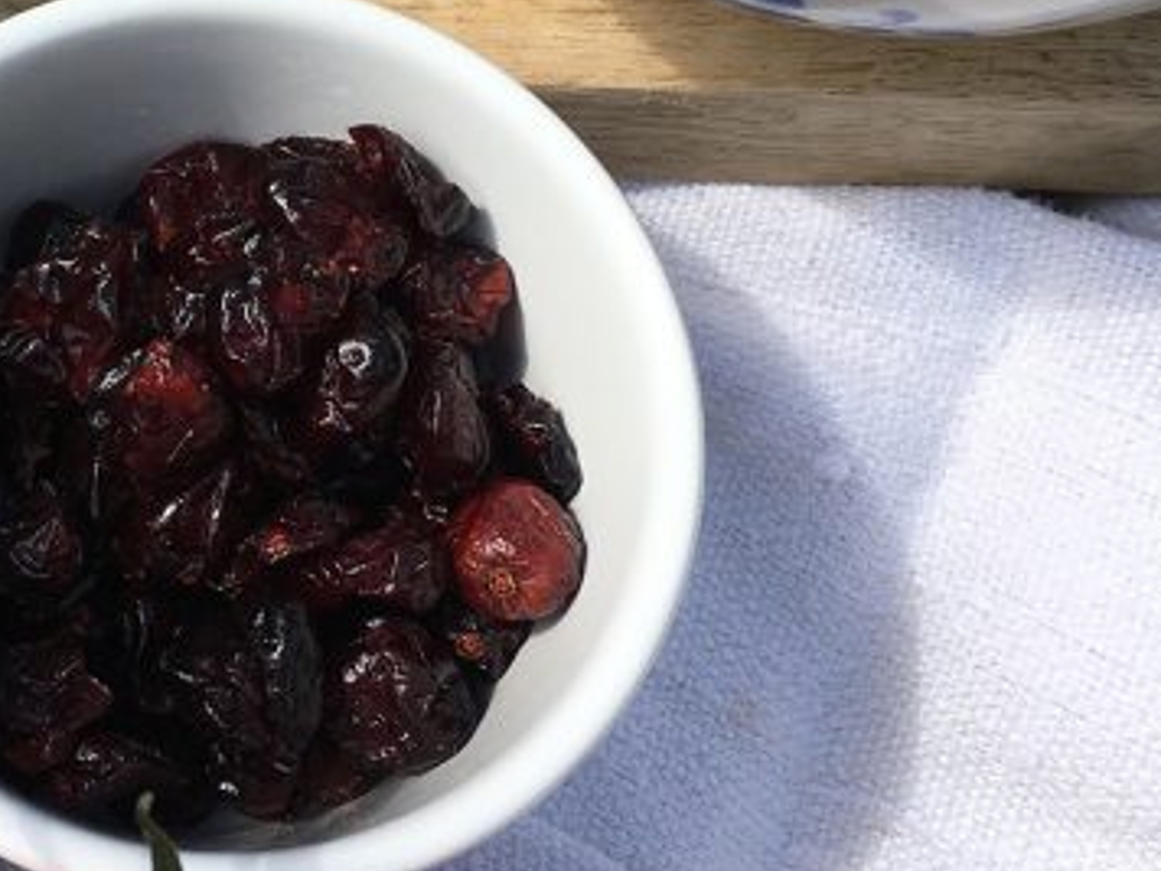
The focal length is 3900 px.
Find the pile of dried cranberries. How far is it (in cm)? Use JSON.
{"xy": [220, 487], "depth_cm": 35.7}
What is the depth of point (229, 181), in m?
0.371
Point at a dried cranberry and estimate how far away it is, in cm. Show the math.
Location: (246, 686)
Edges: (220, 608), (278, 774)
Span in pixels = sqrt((278 - 220)^2 + (774 - 608)^2) = 176 px
Actual span: about 1.6 cm
Depth = focal length * actual span / span in pixels = 3900 * 1.6 / 176 = 35.5 cm
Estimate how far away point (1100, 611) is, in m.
0.393
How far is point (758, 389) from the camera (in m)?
0.401
